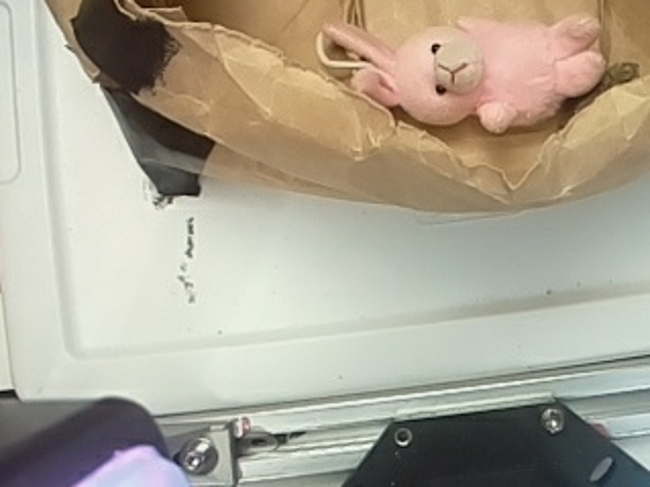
### does the camera sit more than 20 cm from the spot at (382, 416)
Answer yes or no.
yes

### does the camera sit more than 60 cm from the spot at (612, 210)
Answer yes or no.
no

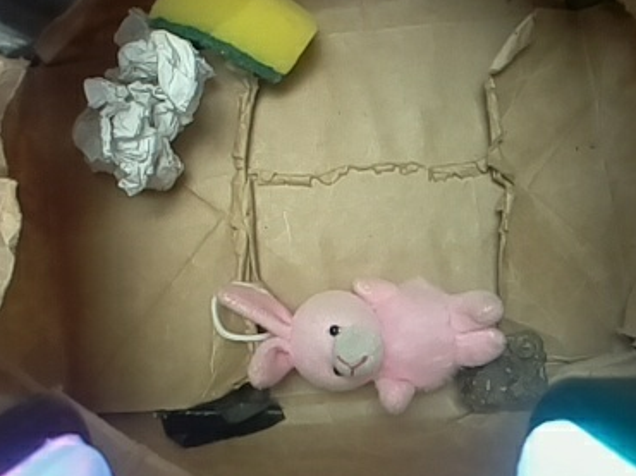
### does the camera sit more than 30 cm from the spot at (67, 268)
Answer yes or no.
no

### does the camera sit more than 13 cm from the spot at (361, 148)
Answer yes or no.
yes

